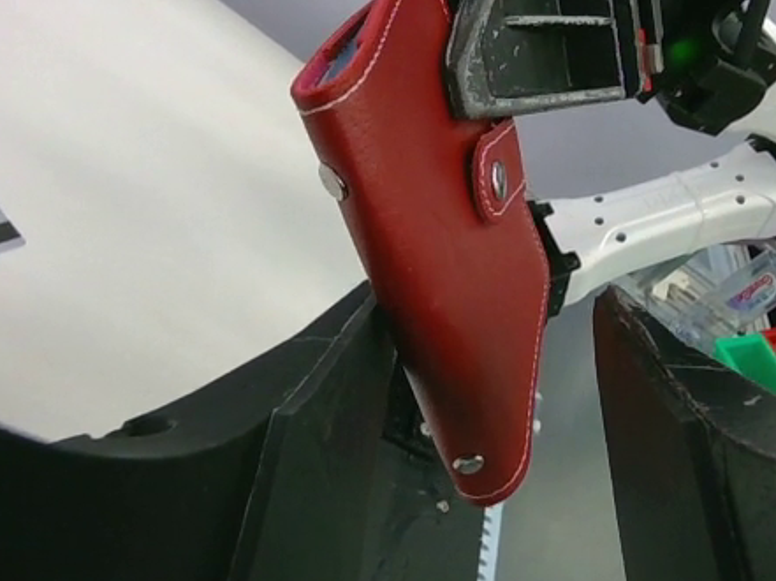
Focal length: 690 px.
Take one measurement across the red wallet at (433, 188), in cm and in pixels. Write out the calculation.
Actual size ≈ 10.0 cm
Edge pixels: (359, 12), (532, 421)
Apparent size = √((532 − 359)² + (421 − 12)²) = 444 px
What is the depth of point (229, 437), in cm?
6.7
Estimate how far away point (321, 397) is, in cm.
8.9
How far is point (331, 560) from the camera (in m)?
0.095
